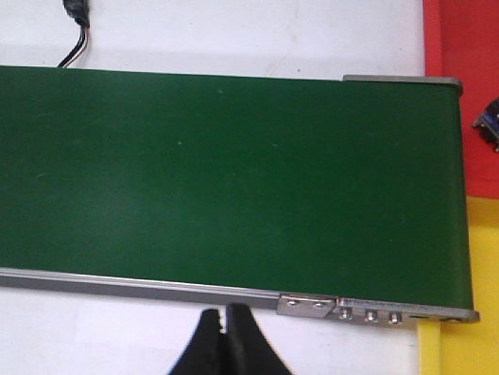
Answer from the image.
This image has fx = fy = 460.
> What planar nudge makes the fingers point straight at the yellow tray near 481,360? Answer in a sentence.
Getting the TCP in line with the yellow tray near 481,360 takes 17.2 cm to the right and 13.3 cm down.
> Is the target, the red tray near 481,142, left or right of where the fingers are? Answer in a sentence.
In this image, the red tray near 481,142 sits on the gripper's right.
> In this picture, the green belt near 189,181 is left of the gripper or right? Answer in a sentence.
To reach the green belt near 189,181, the hand has to go left.
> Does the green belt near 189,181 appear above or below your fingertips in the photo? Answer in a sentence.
The green belt near 189,181 appears above the fingertips in the photo.
